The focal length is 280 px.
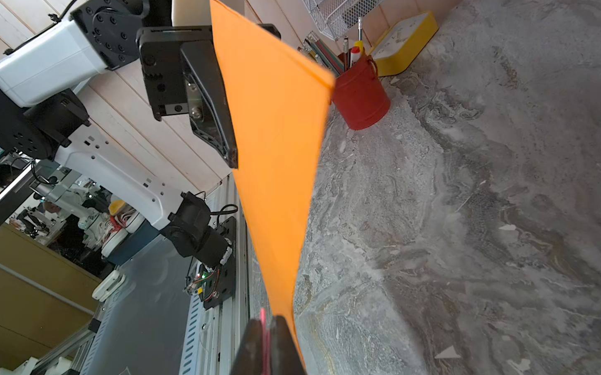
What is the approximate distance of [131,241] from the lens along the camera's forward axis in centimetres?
84.9

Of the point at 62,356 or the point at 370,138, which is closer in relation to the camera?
the point at 370,138

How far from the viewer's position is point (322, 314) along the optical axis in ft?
1.22

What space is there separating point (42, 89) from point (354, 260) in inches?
17.58

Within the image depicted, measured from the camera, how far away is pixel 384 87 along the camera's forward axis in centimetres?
62.3

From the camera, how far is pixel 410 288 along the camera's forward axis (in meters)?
0.33

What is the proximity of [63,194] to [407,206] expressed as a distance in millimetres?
1006

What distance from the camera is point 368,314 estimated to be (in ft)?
1.11

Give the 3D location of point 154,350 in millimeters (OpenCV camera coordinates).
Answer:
(-287, 297, 527)

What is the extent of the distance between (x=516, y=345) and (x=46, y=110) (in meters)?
0.57

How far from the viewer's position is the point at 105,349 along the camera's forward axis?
63.8 centimetres

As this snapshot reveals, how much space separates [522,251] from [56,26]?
50.9cm

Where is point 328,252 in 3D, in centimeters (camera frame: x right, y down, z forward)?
(3.8, 9.0, 42.8)

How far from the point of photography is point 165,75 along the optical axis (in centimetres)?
18.2

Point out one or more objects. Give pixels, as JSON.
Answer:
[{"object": "orange sheet", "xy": [274, 145]}]

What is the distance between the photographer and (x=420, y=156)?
440 millimetres

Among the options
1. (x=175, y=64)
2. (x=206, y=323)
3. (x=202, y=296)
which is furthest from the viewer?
(x=202, y=296)

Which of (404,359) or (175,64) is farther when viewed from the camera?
(404,359)
